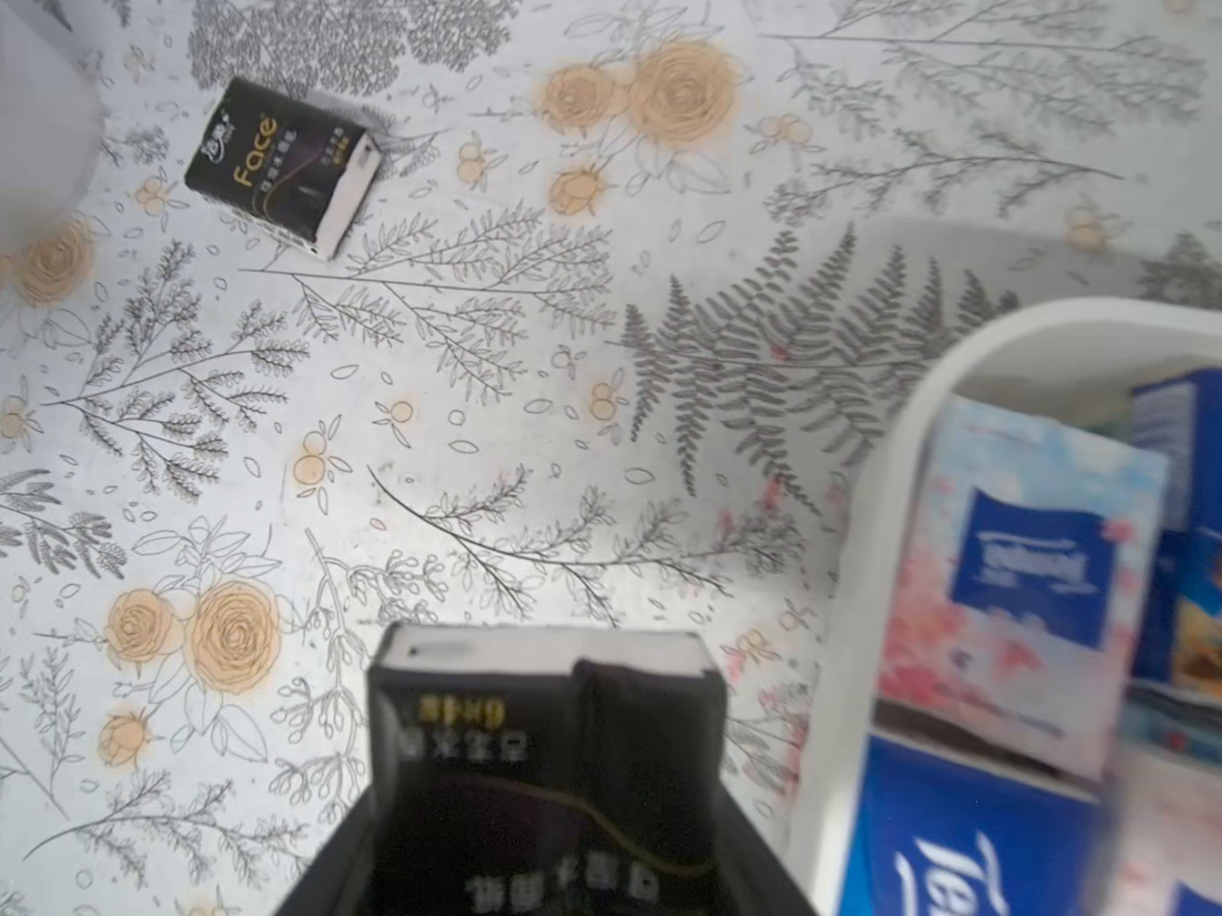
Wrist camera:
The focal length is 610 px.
<question>Look at the white storage box @ <1064, 356>: is the black packet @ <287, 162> to its left or its right in the photo?</question>
<answer>left</answer>
<question>The gripper's maximum opening is 100 millimetres. Is the black packet too wide to go between the fingers?</question>
<answer>no</answer>
<question>Judging by the image, which way, down or up, should the black packet go to reach the white storage box @ <1064, 356>?</question>
<answer>down</answer>
<question>What is the depth of the black packet relative to the white storage box @ <1064, 356>, as seen from the camera: farther or closer?</question>
<answer>farther</answer>
